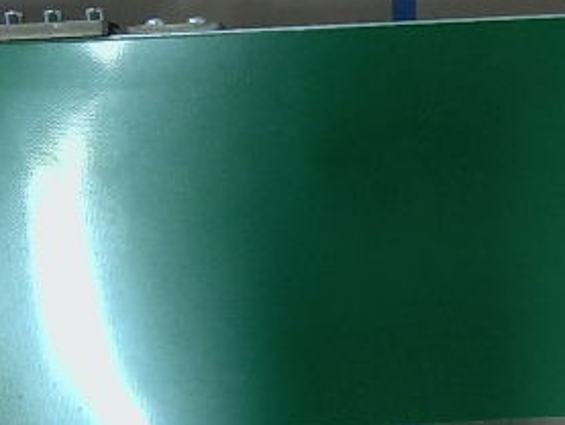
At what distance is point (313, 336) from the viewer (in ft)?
1.159

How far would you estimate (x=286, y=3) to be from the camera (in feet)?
1.322

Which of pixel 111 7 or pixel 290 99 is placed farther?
pixel 111 7

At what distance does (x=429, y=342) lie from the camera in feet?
1.159

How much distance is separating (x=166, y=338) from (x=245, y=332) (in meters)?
0.030

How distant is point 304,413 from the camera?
1.171 ft

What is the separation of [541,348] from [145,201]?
0.158m

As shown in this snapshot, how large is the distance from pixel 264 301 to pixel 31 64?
11.8 centimetres

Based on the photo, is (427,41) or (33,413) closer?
(427,41)

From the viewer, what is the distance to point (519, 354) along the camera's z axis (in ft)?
1.160

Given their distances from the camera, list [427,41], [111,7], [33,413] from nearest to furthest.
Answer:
[427,41]
[33,413]
[111,7]

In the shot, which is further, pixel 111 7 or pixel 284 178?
pixel 111 7

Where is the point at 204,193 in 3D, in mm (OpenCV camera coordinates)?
(-28, -7, 346)

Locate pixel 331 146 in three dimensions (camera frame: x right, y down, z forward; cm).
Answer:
(1.8, -2.4, 34.3)

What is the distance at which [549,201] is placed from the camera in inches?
13.57

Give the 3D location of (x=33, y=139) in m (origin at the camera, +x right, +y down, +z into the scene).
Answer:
(-0.089, -0.026, 0.344)

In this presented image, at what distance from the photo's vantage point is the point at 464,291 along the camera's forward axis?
35.0cm

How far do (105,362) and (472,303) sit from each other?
0.457ft

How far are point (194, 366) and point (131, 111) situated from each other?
9.7 cm

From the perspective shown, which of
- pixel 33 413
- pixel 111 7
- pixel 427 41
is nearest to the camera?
pixel 427 41

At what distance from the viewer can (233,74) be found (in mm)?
339

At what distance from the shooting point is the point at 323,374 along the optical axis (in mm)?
355
